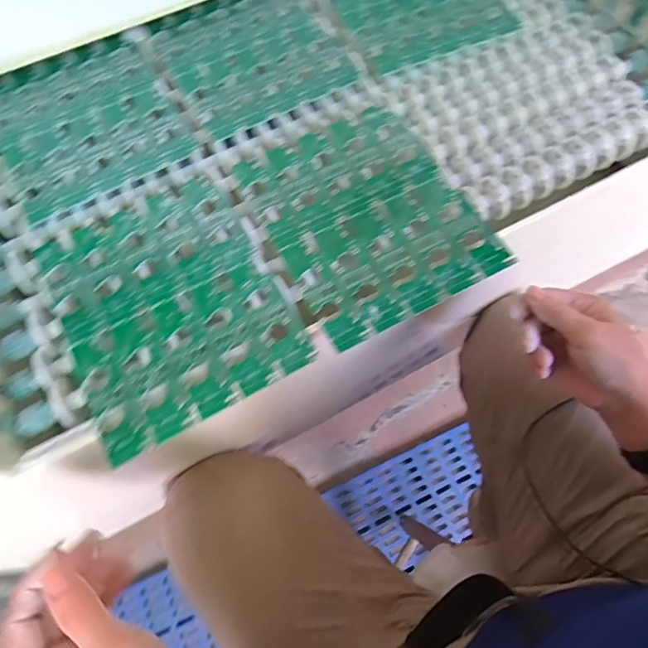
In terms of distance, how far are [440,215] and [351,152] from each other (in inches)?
4.19

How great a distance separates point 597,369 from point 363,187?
242mm

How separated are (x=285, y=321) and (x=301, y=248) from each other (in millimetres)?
70

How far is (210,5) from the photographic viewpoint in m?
0.563

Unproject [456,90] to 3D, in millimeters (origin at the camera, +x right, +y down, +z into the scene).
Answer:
(137, -241, 502)

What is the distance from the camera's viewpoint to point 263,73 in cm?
51.2

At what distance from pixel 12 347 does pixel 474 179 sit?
1.409 ft

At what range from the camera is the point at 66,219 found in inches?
17.50

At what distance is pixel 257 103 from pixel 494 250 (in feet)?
0.908

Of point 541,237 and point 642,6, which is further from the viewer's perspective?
point 541,237

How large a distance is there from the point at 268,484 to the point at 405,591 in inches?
6.73

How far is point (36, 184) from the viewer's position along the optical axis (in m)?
0.462

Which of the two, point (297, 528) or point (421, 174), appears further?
point (297, 528)

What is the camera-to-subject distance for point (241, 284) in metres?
0.399

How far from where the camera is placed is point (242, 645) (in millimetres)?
444

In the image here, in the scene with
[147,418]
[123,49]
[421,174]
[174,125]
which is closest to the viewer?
[147,418]

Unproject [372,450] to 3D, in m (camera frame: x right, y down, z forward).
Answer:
(0.127, 0.331, 1.270)

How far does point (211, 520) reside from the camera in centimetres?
49.4

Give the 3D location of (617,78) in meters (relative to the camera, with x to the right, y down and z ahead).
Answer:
(0.300, -0.251, 0.496)

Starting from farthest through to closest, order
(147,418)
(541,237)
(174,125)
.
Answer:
(541,237) > (174,125) > (147,418)

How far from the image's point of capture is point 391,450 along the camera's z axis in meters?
1.277

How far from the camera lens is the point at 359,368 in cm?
63.4
